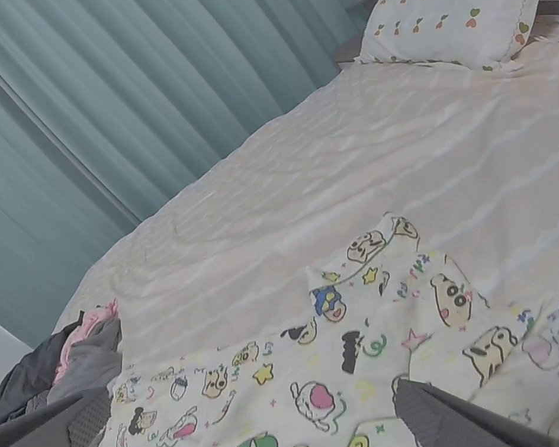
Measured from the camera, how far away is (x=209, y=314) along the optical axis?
0.48 m

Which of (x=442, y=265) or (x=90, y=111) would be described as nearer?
(x=442, y=265)

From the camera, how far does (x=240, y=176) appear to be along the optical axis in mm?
915

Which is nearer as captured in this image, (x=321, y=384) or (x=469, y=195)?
(x=321, y=384)

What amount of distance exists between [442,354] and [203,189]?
38.34 inches

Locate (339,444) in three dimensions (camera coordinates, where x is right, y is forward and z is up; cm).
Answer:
(5.3, 21.2, -17.7)

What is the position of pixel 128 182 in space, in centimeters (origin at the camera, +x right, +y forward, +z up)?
(-79.6, 150.6, 22.8)

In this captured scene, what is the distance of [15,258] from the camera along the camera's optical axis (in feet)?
5.21

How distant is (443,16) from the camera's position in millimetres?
573

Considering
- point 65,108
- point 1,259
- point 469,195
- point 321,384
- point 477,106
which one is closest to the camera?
point 321,384

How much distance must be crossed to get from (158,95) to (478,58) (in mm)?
1305

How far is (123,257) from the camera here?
1.11 metres

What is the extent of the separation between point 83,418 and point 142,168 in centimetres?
160.2

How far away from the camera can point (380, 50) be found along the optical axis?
0.87 metres

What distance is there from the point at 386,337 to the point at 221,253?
410 millimetres

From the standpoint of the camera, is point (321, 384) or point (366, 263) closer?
point (321, 384)

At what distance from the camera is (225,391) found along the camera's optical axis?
0.33 meters

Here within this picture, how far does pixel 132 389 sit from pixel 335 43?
1.61 meters

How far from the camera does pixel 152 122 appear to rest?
54.71 inches

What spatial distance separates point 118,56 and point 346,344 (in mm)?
1528

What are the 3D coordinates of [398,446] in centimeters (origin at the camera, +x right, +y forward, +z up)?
(9.2, 18.8, -16.1)

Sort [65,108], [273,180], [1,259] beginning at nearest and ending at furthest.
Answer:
[273,180], [65,108], [1,259]

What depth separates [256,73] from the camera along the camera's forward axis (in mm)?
1369
